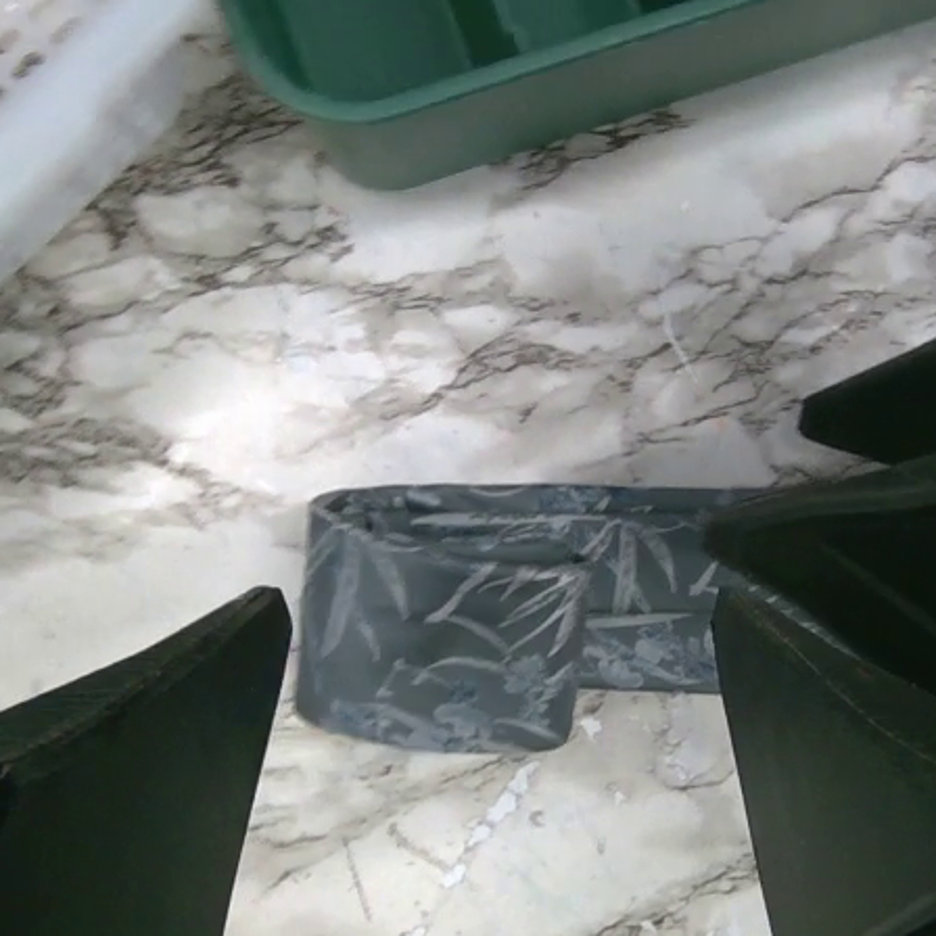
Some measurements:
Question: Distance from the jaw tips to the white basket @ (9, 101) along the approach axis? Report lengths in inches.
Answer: About 3.3 inches

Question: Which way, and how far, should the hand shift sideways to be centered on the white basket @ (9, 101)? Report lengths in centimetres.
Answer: Left by 9.8 centimetres

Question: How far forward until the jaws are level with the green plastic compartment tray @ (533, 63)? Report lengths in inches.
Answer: About 4.7 inches

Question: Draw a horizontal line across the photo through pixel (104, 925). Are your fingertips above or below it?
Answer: Above

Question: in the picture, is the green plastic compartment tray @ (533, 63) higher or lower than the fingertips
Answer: Higher

